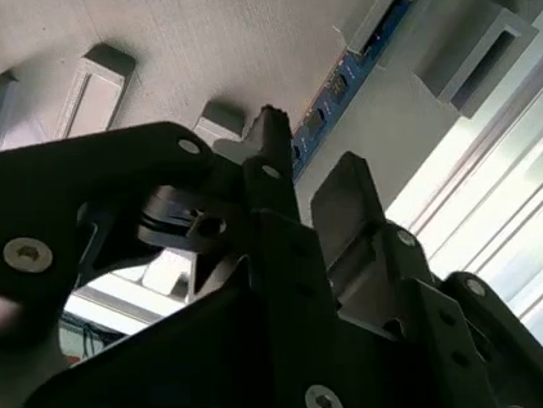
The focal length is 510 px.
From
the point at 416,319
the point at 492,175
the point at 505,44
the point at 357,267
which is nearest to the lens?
the point at 416,319

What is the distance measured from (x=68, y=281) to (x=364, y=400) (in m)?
0.05

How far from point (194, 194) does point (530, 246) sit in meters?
0.19

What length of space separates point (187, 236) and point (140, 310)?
0.17m

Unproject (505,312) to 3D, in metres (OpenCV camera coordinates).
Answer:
(0.054, 0.025, 0.118)

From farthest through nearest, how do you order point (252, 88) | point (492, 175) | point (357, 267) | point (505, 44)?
point (492, 175) > point (252, 88) > point (505, 44) > point (357, 267)

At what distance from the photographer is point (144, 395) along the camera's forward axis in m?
0.06

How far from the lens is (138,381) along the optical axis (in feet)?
0.21

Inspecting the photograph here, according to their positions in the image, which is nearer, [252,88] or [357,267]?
[357,267]

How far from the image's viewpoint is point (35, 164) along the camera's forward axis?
89 mm

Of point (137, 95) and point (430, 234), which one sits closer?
point (137, 95)

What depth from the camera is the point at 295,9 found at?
0.18 metres

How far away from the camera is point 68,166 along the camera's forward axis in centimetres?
9.3

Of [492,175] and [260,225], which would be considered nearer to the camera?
[260,225]

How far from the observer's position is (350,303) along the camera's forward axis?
0.12 metres

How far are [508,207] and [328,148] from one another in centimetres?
9.0

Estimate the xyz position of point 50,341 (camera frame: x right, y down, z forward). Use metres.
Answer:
(-0.032, 0.020, 0.075)

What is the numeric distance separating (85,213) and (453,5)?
151 millimetres

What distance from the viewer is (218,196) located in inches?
4.33

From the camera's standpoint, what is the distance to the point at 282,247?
0.306 ft

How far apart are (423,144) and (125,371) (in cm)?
17.0

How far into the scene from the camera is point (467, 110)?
17.5 cm

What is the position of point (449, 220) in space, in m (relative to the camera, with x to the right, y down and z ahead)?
(0.082, 0.008, 0.234)
